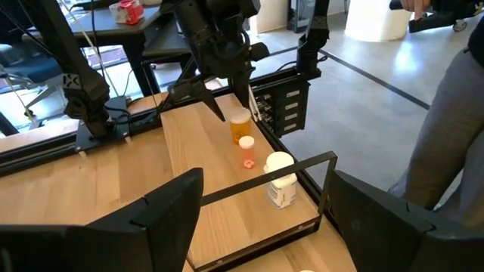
how far r the fingers from the white cap seen at 240,112
Report lengths in centimeters. 37.8
how far r the fingers from the white bottle seen at 281,187
Report lengths in centimeters. 25.4
